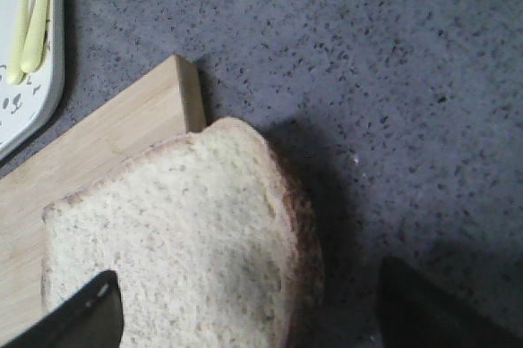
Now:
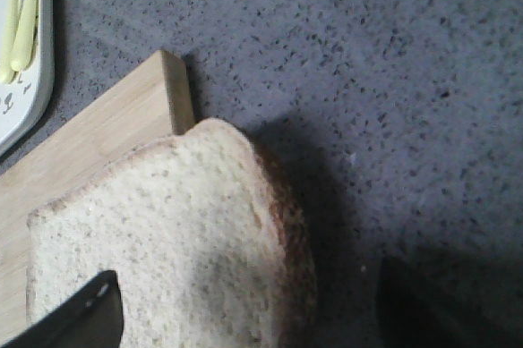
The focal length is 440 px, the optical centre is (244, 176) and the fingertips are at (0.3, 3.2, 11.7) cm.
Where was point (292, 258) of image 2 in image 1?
[303, 244]
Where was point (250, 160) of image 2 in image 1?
[264, 155]
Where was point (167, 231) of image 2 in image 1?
[184, 221]
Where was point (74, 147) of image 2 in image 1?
[87, 145]
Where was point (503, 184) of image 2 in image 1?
[493, 180]
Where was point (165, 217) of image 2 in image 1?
[182, 209]
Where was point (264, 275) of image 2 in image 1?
[278, 259]
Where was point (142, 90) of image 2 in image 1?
[156, 92]
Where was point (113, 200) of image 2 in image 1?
[130, 193]
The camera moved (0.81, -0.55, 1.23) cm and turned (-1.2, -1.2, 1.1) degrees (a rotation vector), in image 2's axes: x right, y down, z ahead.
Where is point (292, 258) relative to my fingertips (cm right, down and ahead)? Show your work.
Same point in image 1: (303, 244)
Lens distortion: small
Corrected for the turn = (303, 244) rotated by (1.2, 1.2, -1.1) degrees = (313, 234)
Shift in y = 234 - 258 = -24 px
Pixels from centre = 234 - 176 = 58 px
Depth = (focal length * move down - pixels from centre * move ahead) / shift = (440 * (-0.55) - 58 * 1.23) / (-24) = (-242 - 71.34) / (-24) = -313.34 / (-24) = 13.1 cm
Right of the camera = (x - centre x) * depth / focal length = (292 - 244) * 13.1 / 440 = 1.4 cm
Down from the camera = (y - centre y) * depth / focal length = (258 - 176) * 13.1 / 440 = 2.4 cm
From the fingertips = (right, down, depth) - fingertips = (1.4, 2.4, 13.1) - (0.3, 3.2, 11.7) = (1.1, -0.8, 1.4) cm
Between the fingers? no
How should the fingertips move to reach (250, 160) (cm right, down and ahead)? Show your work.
Same point in image 1: (264, 155)
Lens distortion: small
Corrected for the turn = (264, 155) rotated by (1.2, 1.2, -1.1) degrees = (273, 145)
Shift in x = 273 - 250 = 23 px
Pixels from centre = 273 - 244 = 29 px
Depth = (focal length * move right - pixels from centre * move ahead) / shift = (440 * 0.81 - 29 * 1.23) / 23 = (356.4 - 35.67) / 23 = 320.73 / 23 = 13.9 cm
Right of the camera = (x - centre x) * depth / focal length = (250 - 244) * 13.9 / 440 = 0.2 cm
Down from the camera = (y - centre y) * depth / focal length = (160 - 176) * 13.9 / 440 = -0.5 cm
From the fingertips = (right, down, depth) - fingertips = (0.2, -0.5, 13.9) - (0.3, 3.2, 11.7) = (-0.1, -3.7, 2.2) cm
Between the fingers? no
